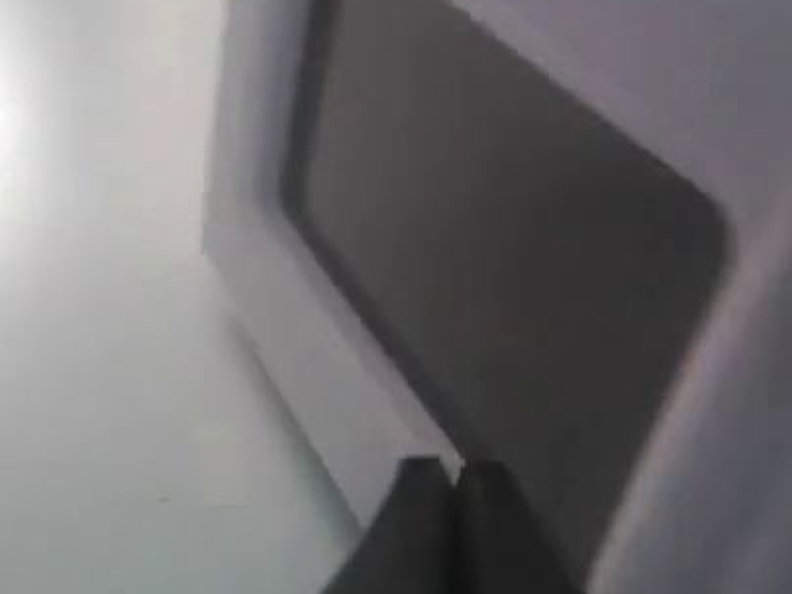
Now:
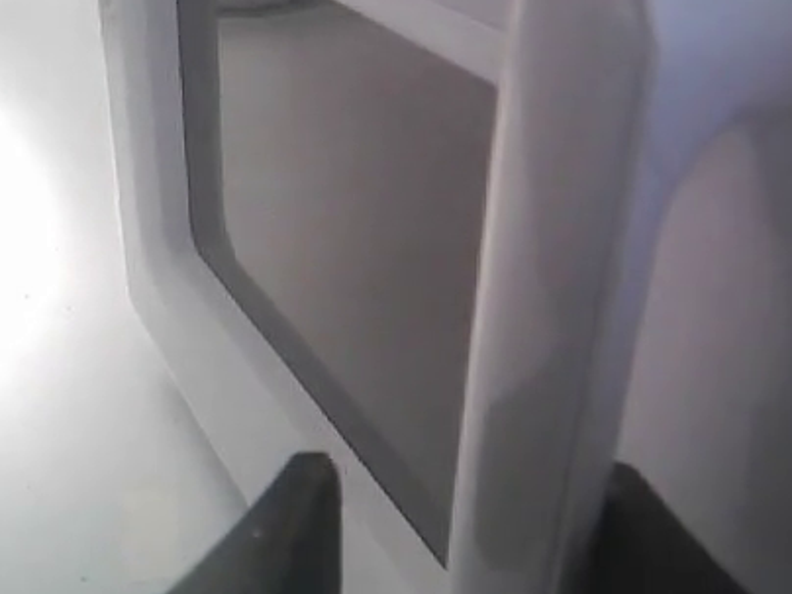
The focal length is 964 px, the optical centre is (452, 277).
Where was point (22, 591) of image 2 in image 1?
[107, 505]
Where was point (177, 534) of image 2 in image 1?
[234, 465]
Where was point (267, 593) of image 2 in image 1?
on the gripper
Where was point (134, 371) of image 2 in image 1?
[180, 314]
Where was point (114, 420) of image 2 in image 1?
[168, 358]
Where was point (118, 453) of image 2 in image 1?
[175, 389]
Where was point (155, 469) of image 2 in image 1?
[209, 406]
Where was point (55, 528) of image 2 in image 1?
[128, 452]
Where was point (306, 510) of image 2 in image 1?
on the gripper
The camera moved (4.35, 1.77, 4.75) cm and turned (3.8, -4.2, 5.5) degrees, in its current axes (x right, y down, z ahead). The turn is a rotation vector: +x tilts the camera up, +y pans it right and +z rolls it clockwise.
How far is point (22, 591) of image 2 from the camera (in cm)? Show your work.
Same point in image 1: (107, 505)
Lens distortion: small
Corrected for the turn = (107, 505) rotated by (-3.8, 4.2, -5.5) degrees = (205, 596)
Disparity in x = 205 - 22 = 183 px
Pixels from centre = 205 - 452 = -247 px
Depth = (focal length · move right - pixels from centre · move ahead) / disparity = (964 · 4.35 - (-247) · 4.75) / 183 = (4193.4 - (-1173.25)) / 183 = 5366.65 / 183 = 29.3 cm
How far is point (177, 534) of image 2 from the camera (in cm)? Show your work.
Same point in image 1: (234, 465)
Lens distortion: small
Corrected for the turn = (234, 465) rotated by (-3.8, 4.2, -5.5) degrees = (326, 546)
Disparity in x = 326 - 177 = 149 px
Pixels from centre = 326 - 452 = -126 px
Depth = (focal length · move right - pixels from centre · move ahead) / disparity = (964 · 4.35 - (-126) · 4.75) / 149 = (4193.4 - (-598.5)) / 149 = 4791.9 / 149 = 32.2 cm
